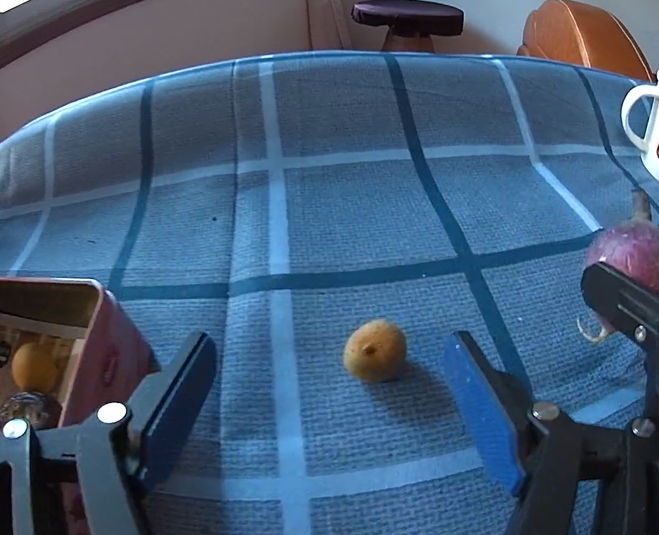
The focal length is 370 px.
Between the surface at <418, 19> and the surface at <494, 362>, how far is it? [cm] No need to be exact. 184 centimetres.
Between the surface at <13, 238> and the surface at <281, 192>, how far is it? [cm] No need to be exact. 24 centimetres.
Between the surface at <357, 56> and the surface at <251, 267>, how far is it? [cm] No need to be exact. 20 centimetres.
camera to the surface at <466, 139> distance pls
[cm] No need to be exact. 26 centimetres.
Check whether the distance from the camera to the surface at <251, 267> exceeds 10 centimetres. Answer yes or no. Yes.
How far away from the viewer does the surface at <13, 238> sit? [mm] 231 millimetres.
